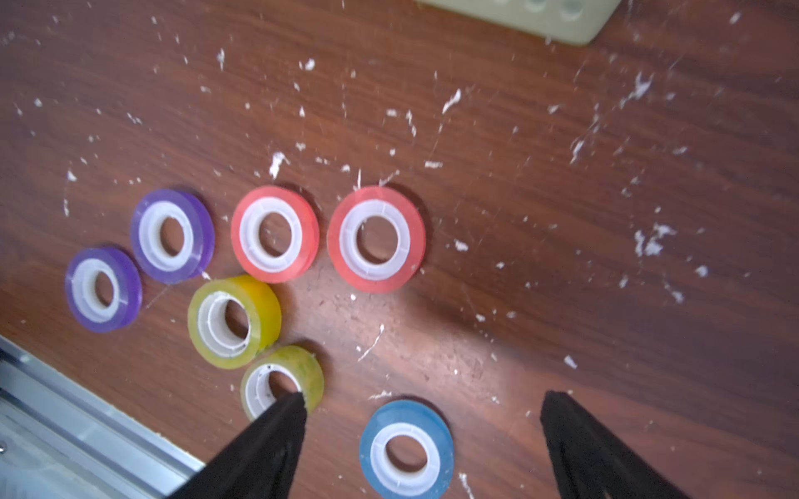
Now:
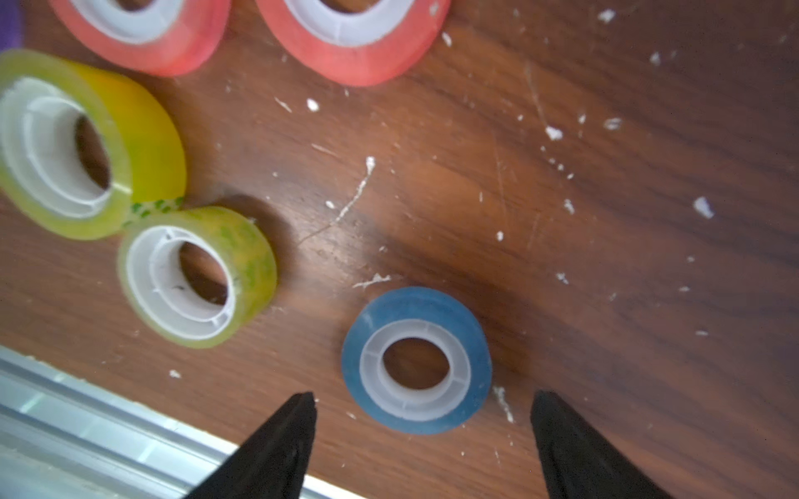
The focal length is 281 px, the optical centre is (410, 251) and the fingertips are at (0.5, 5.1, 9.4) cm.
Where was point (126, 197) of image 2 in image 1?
[254, 347]
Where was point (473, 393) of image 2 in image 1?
[442, 476]
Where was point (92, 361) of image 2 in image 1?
[198, 439]
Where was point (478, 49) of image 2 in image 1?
[438, 276]
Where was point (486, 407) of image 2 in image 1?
[453, 488]
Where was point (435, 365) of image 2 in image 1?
[418, 455]
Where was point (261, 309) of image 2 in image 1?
[312, 409]
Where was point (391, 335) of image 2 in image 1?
[390, 432]
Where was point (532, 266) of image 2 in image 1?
[476, 392]
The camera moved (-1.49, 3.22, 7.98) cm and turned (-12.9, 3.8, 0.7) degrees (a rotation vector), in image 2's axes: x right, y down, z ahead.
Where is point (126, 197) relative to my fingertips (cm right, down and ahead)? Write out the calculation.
Match in image 1: (254, 347)
Lens distortion: small
Corrected for the turn = (254, 347) rotated by (12.9, -3.8, -0.7) degrees = (238, 285)
Parallax in x = 238 − 126 = 112 px
Pixels from centre = 238 − 410 = -172 px
Depth = (focal length × move right − pixels from centre × move ahead) ÷ parallax = (281 × (-1.49) − (-172) × 7.98) ÷ 112 = (-418.69 − (-1372.56)) ÷ 112 = 953.87 ÷ 112 = 8.5 cm
Right of the camera ≈ -8.7 cm
Down from the camera ≈ -1.5 cm
Offset = (right, down, depth) − fingertips = (-8.7, -1.5, 8.5) − (0.5, 5.1, 9.4) = (-9.2, -6.6, -0.9) cm
Between the fingers? no
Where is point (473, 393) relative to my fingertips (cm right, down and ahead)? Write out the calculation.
Match in image 1: (442, 476)
Lens distortion: small
Corrected for the turn = (442, 476) rotated by (12.9, -3.8, -0.7) degrees = (422, 386)
Parallax in x = 422 − 473 = -51 px
Pixels from centre = 422 − 410 = 12 px
Depth = (focal length × move right − pixels from centre × move ahead) ÷ parallax = (281 × (-1.49) − 12 × 7.98) ÷ (-51) = (-418.69 − 95.76) ÷ (-51) = -514.45 ÷ (-51) = 10.1 cm
Right of the camera ≈ 2.2 cm
Down from the camera ≈ 4.8 cm
Offset = (right, down, depth) − fingertips = (2.2, 4.8, 10.1) − (0.5, 5.1, 9.4) = (1.7, -0.3, 0.7) cm
Between the fingers? maybe
